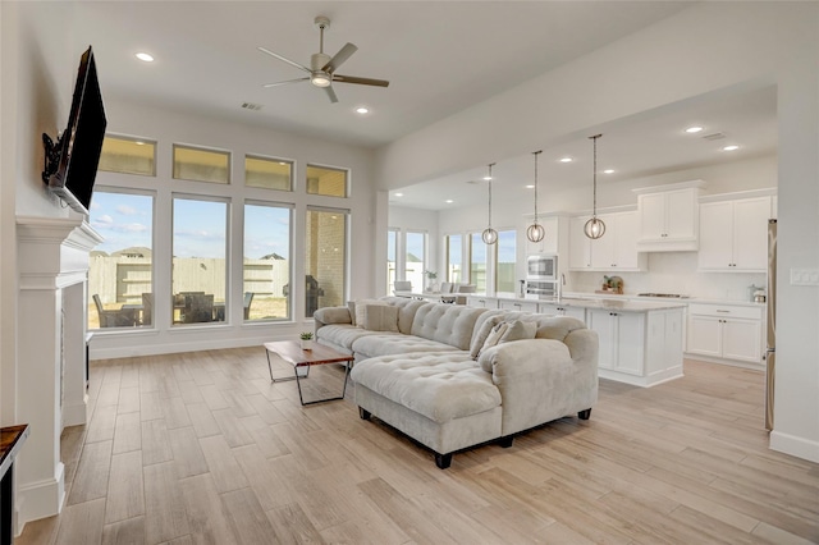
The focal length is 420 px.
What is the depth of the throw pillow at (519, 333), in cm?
335.9
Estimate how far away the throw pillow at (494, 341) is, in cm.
345.3
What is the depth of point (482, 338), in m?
3.691
